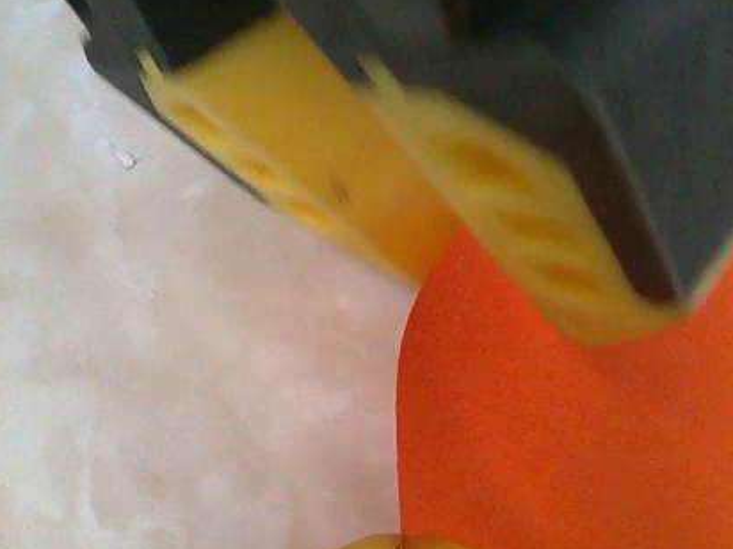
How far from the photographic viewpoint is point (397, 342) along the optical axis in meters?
0.15

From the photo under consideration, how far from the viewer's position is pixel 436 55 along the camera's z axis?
49 mm

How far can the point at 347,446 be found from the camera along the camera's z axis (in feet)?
0.47

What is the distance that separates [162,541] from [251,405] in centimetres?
3.0

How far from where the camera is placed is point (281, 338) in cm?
15.0

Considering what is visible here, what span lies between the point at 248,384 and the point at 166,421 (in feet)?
0.06

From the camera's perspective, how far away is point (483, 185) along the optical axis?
6.4 centimetres

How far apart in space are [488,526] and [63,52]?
142mm

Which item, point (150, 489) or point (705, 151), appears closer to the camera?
point (705, 151)

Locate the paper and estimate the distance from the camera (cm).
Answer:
(625, 427), 14.7 cm

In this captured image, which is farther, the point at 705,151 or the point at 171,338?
the point at 171,338

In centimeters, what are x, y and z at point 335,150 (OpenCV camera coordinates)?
(-0.5, -1.9, 10.7)

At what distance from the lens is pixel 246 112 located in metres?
0.10

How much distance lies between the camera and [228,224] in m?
0.16

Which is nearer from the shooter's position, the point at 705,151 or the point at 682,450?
the point at 705,151

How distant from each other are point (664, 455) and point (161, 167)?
12.8 cm

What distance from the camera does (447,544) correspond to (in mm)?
85

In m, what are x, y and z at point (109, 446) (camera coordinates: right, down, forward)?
(-0.050, 0.034, 0.136)
